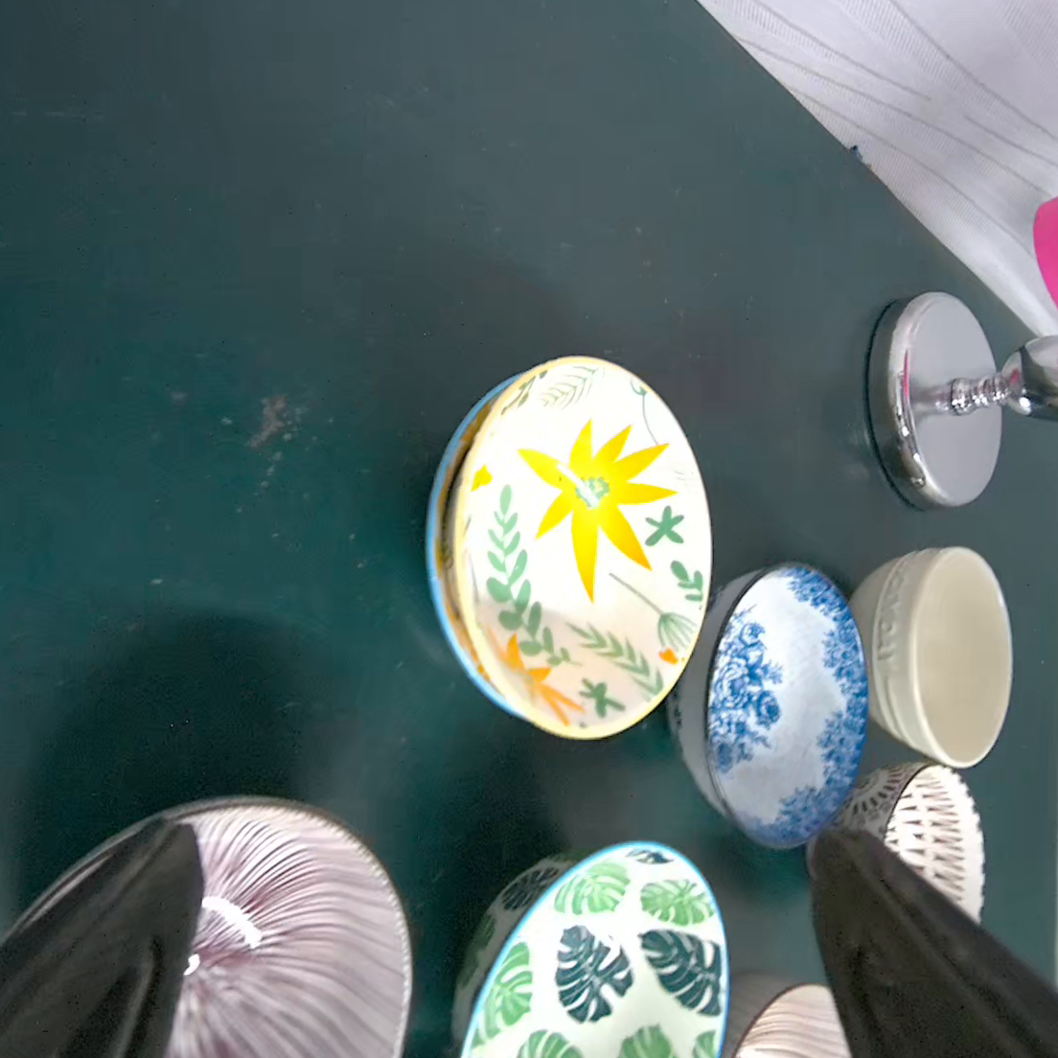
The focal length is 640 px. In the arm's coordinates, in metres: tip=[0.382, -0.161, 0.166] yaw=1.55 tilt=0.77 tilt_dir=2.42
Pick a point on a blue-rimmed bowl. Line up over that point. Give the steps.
Blue-rimmed bowl: at (769, 703)
Where the gripper would land: (271, 688)
Offset right in the picture ≈ 0.209 m
Offset up in the picture ≈ -0.020 m
Picture right, in the arm's axes = (cos(yaw), sin(yaw)) = (cos(1.55), sin(1.55)) = (0.021, 1.000)
Picture up, in the arm's axes = (-sin(yaw), cos(yaw)) = (-1.000, 0.021)
Move = offset right × picture right + offset up × picture up = 0.209 × (0.021, 1.000) + (-0.020) × (-1.000, 0.021) = (0.024, 0.209) m
Goal = tip + move = (0.382, -0.161) + (0.024, 0.209) = (0.406, 0.048) m
Length of the move = √(0.024² + 0.209²) = 0.210 m
Already lined up (within 0.02 m)? 0.210 ≥ 0.02, so no
